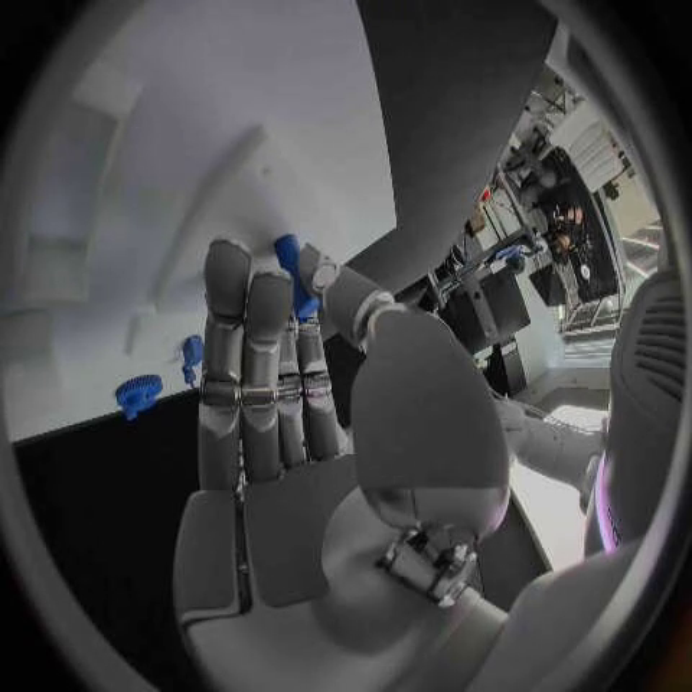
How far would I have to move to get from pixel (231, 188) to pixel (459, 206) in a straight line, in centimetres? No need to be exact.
About 28 centimetres, straight-line.
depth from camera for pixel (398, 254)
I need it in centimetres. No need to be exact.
28 centimetres or so.
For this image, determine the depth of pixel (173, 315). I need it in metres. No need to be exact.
About 0.11 metres from the camera.
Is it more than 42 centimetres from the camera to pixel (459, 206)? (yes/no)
No
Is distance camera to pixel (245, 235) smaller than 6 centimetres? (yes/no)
No
